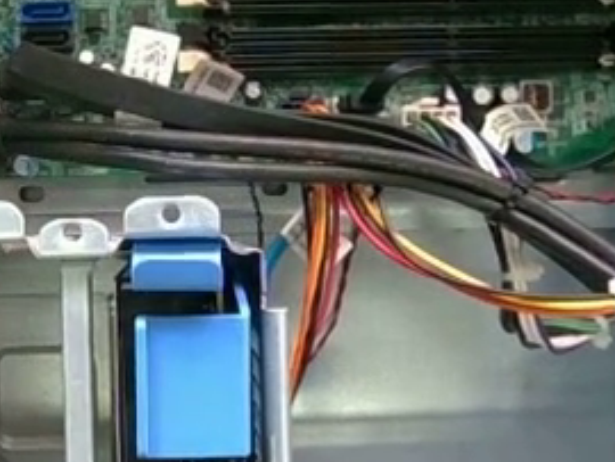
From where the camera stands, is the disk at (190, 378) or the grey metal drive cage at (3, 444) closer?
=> disk
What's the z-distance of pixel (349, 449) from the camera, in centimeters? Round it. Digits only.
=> 33
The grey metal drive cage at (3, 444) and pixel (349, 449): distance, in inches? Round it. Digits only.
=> 5
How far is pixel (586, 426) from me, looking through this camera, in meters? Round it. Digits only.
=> 0.34
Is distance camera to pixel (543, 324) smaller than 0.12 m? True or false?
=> false
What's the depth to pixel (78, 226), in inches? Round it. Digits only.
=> 6
